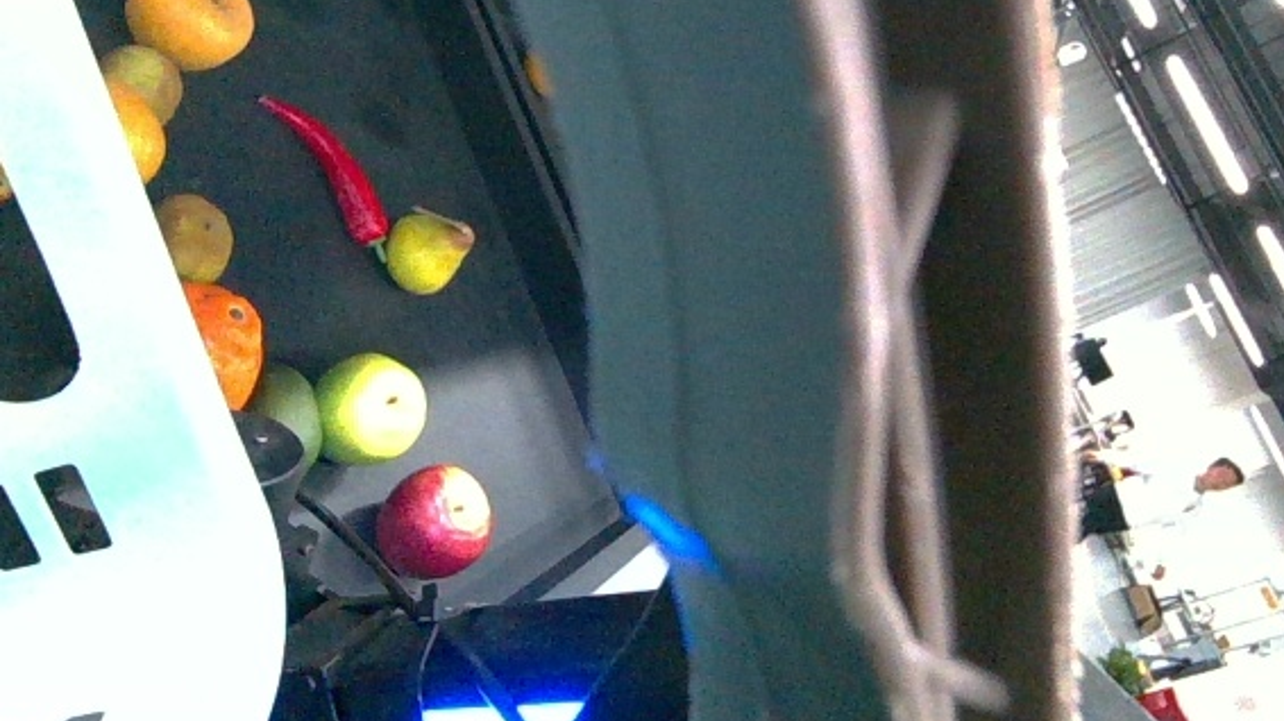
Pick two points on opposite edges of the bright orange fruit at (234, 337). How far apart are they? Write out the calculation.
Actual size: about 6.5 cm
Endpoints: (214, 285), (253, 387)
Size in pixels = sqrt((253 - 214)^2 + (387 - 285)^2) = 109 px
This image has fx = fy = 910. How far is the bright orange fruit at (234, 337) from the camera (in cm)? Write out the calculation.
Distance = focal length * actual size / size in pixels = 910 * 6.5 / 109 = 54.3 cm
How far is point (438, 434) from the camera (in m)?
0.756
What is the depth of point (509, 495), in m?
0.796
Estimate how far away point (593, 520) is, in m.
0.886
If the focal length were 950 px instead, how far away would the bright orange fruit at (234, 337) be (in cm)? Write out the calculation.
Distance = focal length * actual size / size in pixels = 950 * 6.5 / 109 = 56.7 cm
